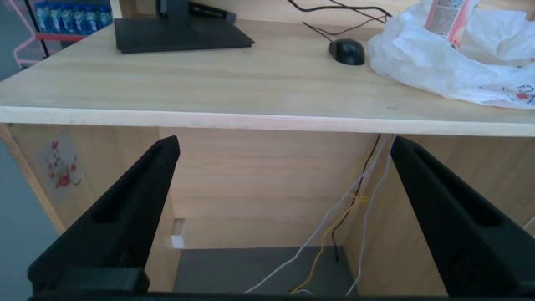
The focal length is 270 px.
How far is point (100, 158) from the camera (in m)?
0.54
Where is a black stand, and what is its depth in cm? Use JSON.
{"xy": [196, 28], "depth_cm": 50.2}
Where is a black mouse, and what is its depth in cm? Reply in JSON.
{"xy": [346, 48], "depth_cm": 46.5}
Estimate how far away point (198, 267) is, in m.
1.13
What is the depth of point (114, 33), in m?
0.48
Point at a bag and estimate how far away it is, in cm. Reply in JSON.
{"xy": [481, 74], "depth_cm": 33.3}
